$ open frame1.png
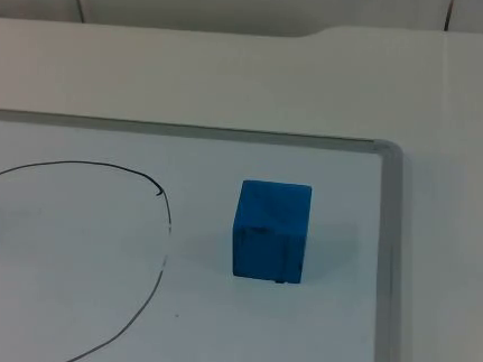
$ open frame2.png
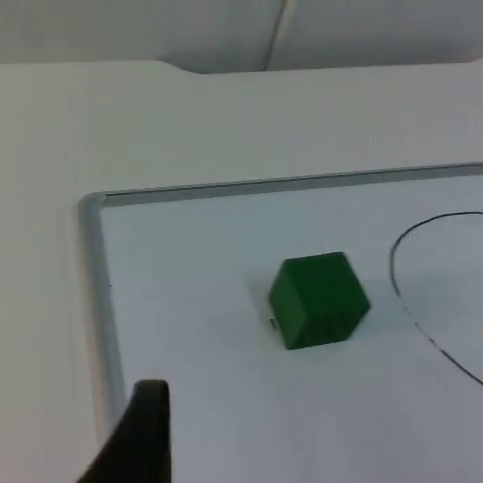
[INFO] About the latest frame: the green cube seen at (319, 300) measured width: 7 centimeters
